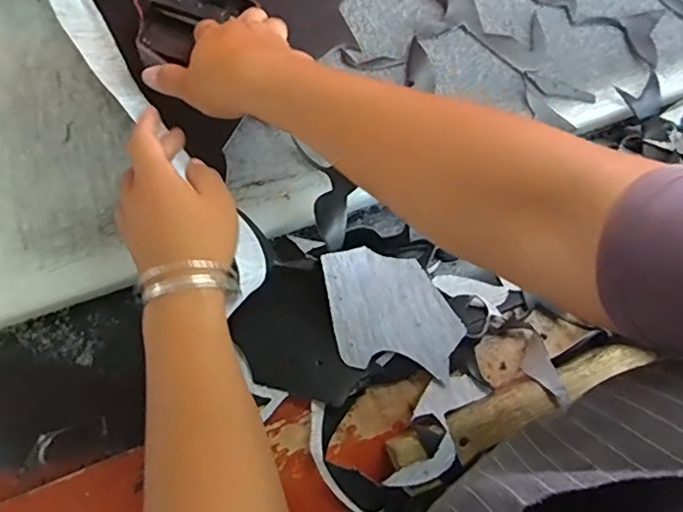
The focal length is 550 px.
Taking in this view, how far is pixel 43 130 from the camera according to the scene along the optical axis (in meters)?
0.477

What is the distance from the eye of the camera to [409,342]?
1.514ft

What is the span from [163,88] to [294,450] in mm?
309

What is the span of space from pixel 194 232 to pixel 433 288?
214 millimetres

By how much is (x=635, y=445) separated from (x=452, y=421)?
0.631 feet

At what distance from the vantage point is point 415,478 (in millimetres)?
402

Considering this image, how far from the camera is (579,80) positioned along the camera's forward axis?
52.9 centimetres

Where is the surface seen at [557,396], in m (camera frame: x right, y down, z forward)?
(0.168, 0.109, 0.425)

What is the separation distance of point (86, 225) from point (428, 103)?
30.7cm

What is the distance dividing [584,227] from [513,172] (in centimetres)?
4.7

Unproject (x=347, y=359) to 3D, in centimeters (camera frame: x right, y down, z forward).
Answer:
(0.5, 8.6, 45.2)

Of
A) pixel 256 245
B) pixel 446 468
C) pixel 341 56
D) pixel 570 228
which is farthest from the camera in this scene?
pixel 341 56

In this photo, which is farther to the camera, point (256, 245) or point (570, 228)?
point (256, 245)

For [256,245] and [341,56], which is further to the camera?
[341,56]

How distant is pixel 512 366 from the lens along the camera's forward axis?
47.1 cm

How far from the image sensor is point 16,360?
0.452 metres

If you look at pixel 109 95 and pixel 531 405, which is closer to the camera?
pixel 531 405

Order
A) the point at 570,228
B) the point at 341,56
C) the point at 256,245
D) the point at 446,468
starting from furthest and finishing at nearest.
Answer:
the point at 341,56 → the point at 256,245 → the point at 446,468 → the point at 570,228

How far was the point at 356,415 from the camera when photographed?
17.88 inches

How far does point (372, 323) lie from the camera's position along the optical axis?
465mm

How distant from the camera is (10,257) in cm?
44.7

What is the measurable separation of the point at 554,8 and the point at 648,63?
0.349 ft

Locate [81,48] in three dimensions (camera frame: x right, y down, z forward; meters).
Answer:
(-0.230, -0.184, 0.484)
